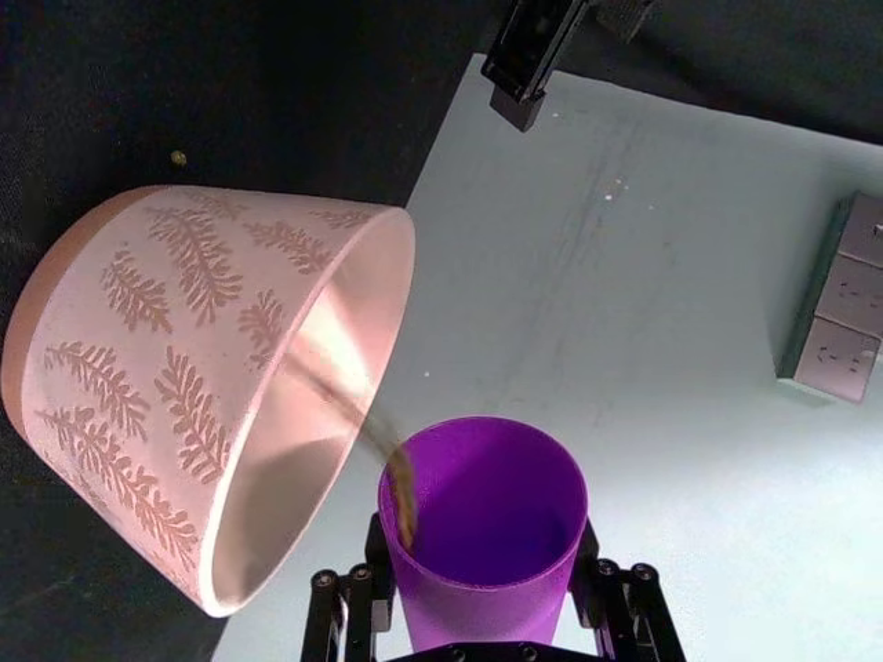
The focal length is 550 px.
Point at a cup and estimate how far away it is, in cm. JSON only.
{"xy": [170, 323], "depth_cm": 12.4}
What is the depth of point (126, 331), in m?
0.126
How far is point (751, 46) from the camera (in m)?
0.657
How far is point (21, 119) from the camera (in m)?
0.123
